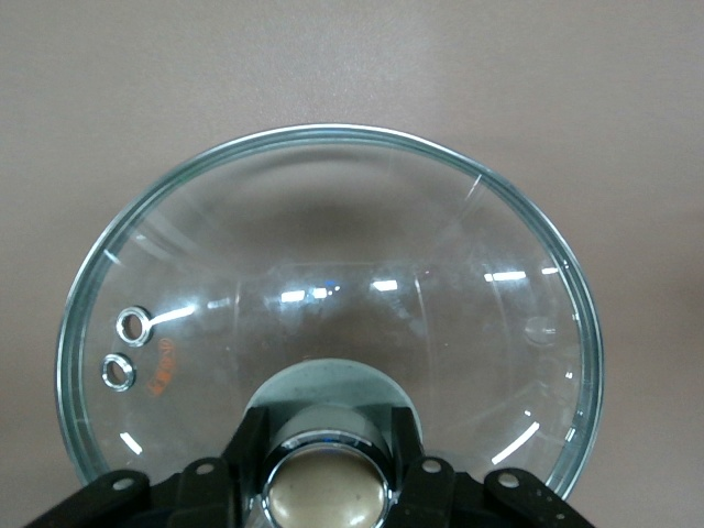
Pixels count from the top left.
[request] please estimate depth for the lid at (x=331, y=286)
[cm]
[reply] Around 23.1 cm.
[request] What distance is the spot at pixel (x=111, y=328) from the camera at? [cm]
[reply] Around 21.4 cm.
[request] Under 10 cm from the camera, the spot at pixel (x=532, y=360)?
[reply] Nope.
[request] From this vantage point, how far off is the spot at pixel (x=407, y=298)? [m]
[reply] Around 0.235 m.
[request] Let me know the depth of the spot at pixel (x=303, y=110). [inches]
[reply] Around 8.4 in.
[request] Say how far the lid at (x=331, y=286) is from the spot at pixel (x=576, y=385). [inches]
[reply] Around 5.7 in.
